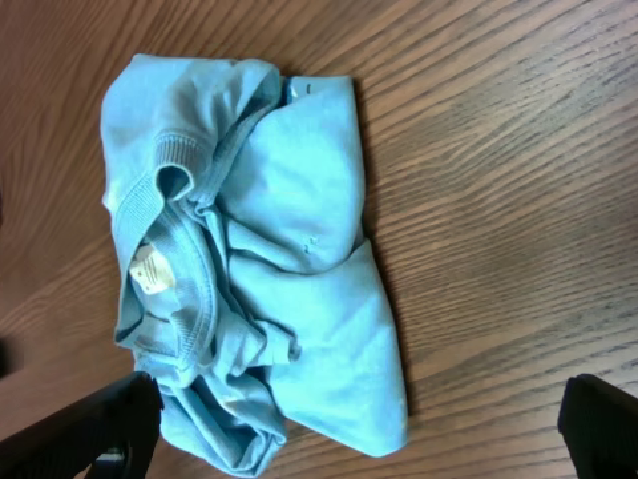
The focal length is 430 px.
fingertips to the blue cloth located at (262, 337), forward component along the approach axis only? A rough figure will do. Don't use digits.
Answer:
Eleven centimetres
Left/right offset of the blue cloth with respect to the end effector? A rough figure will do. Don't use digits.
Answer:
Left: five centimetres
